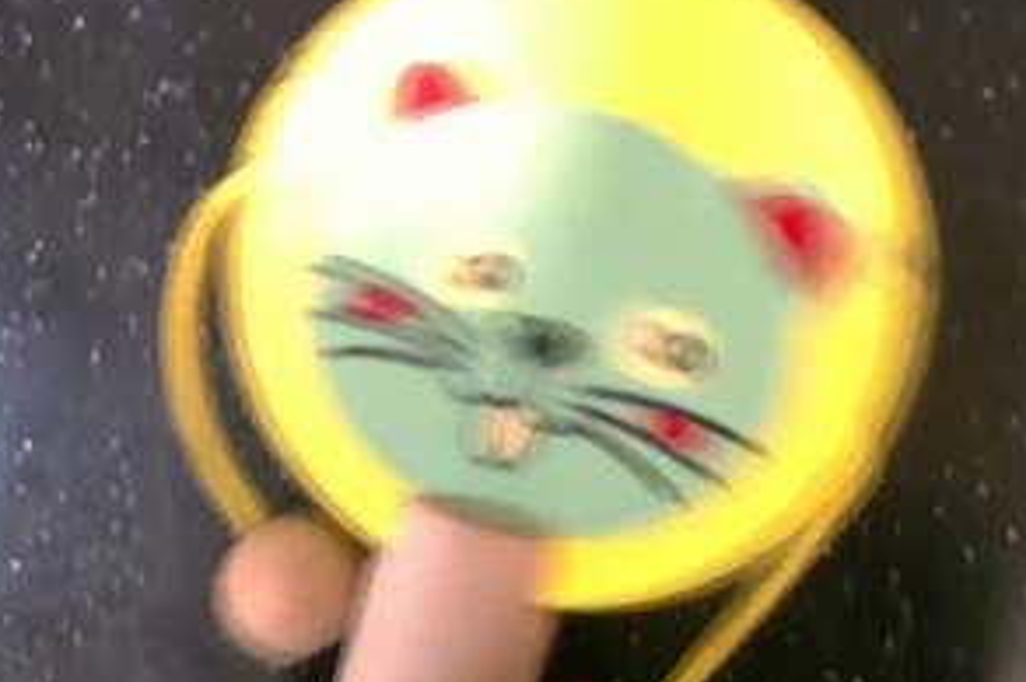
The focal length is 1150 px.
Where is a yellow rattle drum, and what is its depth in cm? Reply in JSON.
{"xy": [569, 278], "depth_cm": 8.2}
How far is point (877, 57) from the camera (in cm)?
8.6
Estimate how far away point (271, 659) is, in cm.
10.1
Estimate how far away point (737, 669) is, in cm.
9.5
